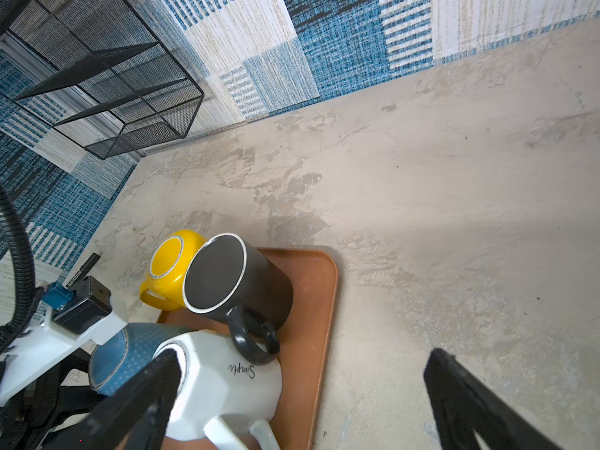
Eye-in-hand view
Would a gripper nudging the yellow cup straight to the image's vertical midline push it right or left? Answer: right
If someone blew on the yellow cup from the side facing the middle of the photo, which way would it drift in the image, right or left? Answer: left
Which edge of the image, left or right, is the gripper closer to than the mug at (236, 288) is? Answer: right
